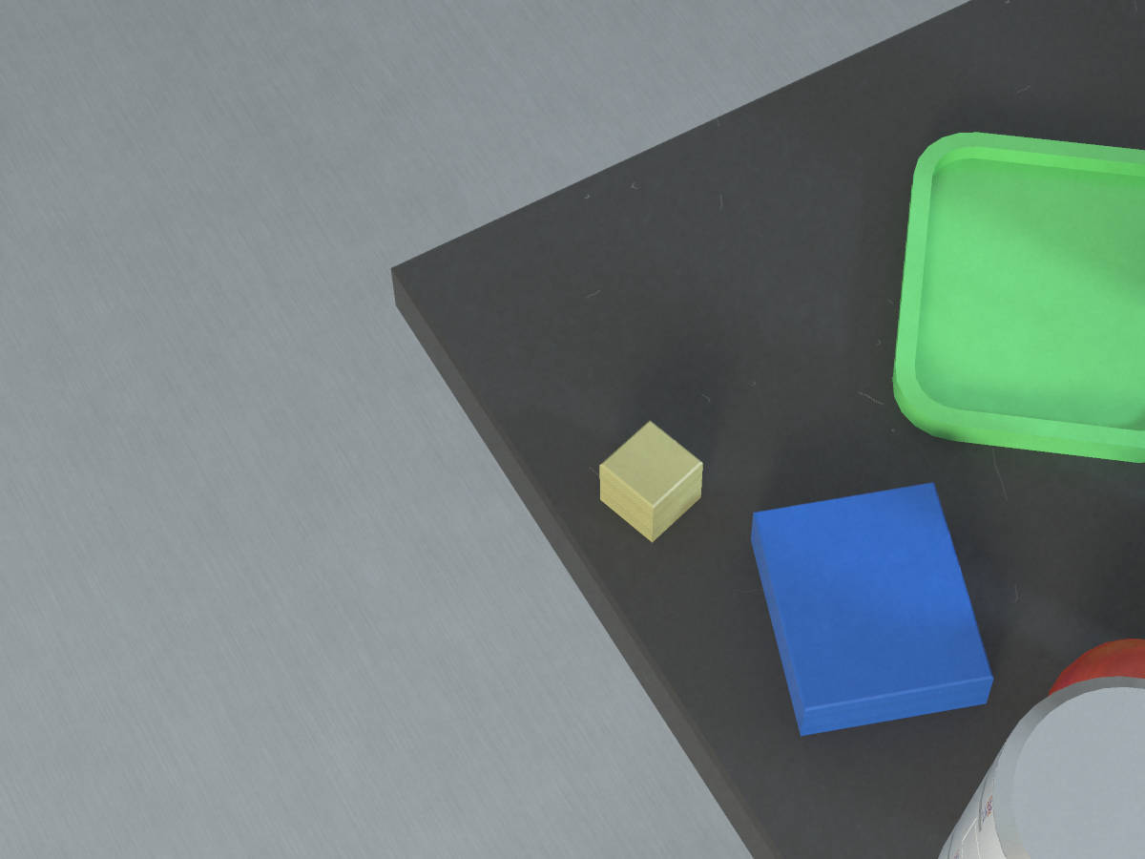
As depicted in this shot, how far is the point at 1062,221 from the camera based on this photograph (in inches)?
38.22

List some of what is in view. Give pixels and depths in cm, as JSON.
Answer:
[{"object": "block", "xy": [651, 481], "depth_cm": 88.3}]

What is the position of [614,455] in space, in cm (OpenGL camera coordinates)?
(1.5, -1.0, -88.9)

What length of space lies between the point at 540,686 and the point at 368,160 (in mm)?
527

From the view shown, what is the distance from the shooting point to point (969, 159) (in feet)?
3.241

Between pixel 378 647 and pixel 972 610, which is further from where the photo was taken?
pixel 378 647

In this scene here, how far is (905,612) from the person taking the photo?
2.818ft

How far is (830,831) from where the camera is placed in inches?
33.05

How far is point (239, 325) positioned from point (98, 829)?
0.452 m

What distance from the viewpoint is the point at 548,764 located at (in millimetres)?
1816

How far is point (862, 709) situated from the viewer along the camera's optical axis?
84.8 centimetres

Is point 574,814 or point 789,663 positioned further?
point 574,814

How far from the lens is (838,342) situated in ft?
3.103

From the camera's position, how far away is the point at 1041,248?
37.96 inches

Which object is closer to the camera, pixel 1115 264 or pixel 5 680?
pixel 1115 264

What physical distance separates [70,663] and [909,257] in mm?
1077

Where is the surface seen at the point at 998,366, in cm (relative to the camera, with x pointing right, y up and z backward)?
(16.3, 2.4, -93.5)

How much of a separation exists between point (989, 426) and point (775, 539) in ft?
0.327
